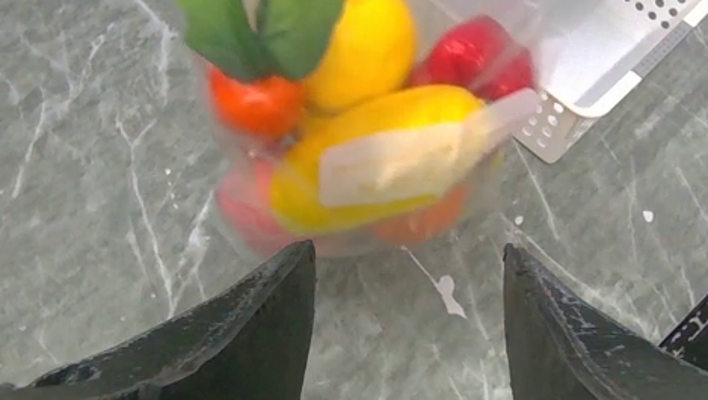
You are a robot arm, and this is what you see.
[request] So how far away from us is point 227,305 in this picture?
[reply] The depth is 10.7 centimetres.
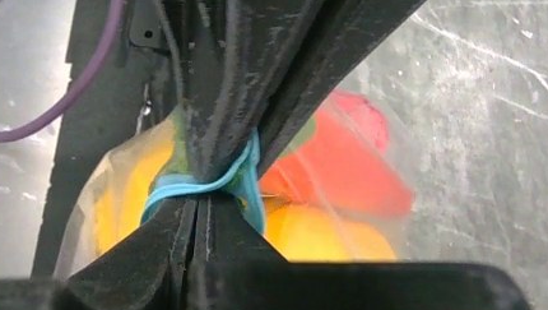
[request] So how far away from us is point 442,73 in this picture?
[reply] The depth is 41.4 centimetres.
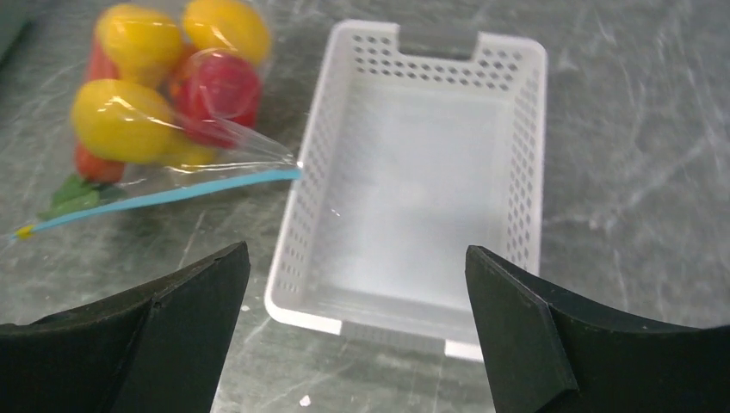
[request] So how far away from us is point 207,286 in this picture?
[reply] The depth is 11.2 centimetres.
